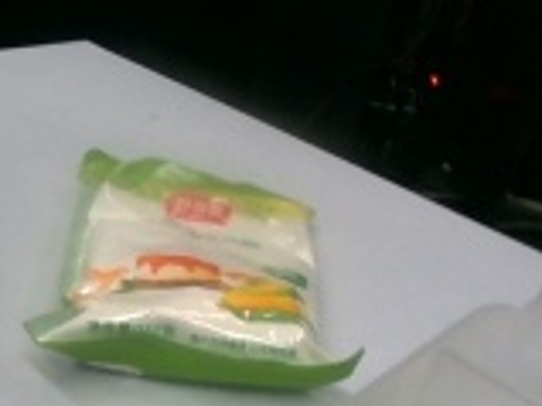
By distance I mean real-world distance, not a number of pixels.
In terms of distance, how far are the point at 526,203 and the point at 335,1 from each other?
93.9 cm

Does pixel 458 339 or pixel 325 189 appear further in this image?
pixel 325 189

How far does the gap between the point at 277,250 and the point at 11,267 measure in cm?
14.8

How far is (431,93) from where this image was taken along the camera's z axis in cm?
220.9

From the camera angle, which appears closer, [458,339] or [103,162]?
[458,339]

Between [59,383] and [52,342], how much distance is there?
0.024m

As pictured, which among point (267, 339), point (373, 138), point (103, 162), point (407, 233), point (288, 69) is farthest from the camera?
point (373, 138)

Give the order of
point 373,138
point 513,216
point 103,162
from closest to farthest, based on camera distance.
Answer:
point 103,162 < point 373,138 < point 513,216

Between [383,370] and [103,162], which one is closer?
[383,370]

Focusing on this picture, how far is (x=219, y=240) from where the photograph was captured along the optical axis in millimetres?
414

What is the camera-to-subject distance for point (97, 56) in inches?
29.49

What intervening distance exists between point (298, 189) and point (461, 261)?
12.8 centimetres

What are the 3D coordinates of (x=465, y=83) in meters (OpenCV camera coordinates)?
(0.571, -0.351, 2.294)

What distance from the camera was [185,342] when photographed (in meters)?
0.311

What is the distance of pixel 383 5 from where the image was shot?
1.806m

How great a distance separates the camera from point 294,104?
5.949 feet

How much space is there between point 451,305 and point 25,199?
26.9cm

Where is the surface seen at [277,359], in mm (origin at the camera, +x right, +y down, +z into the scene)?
(2, 67, 314)

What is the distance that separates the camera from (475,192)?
2.289m

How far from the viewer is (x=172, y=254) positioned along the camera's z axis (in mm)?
363

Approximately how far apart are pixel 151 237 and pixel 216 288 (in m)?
0.066

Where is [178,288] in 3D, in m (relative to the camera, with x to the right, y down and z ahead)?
(-0.042, 0.039, 0.332)

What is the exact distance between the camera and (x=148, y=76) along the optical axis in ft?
2.401
